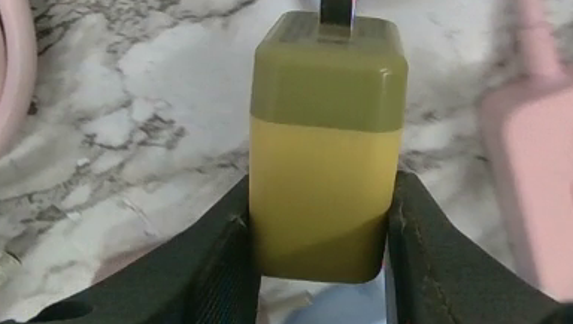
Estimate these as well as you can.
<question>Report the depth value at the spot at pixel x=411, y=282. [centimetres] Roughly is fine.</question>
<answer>Close to 9 centimetres.</answer>
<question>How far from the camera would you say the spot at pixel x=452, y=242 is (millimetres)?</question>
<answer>Its depth is about 100 millimetres.</answer>
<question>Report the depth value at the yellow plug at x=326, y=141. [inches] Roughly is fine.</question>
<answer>Close to 4 inches.</answer>
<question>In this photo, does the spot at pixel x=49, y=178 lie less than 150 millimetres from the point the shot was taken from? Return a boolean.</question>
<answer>False</answer>
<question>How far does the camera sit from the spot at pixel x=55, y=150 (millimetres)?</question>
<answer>Its depth is about 199 millimetres.</answer>
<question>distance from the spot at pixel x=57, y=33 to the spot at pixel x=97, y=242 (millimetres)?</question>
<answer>I get 65 millimetres.</answer>
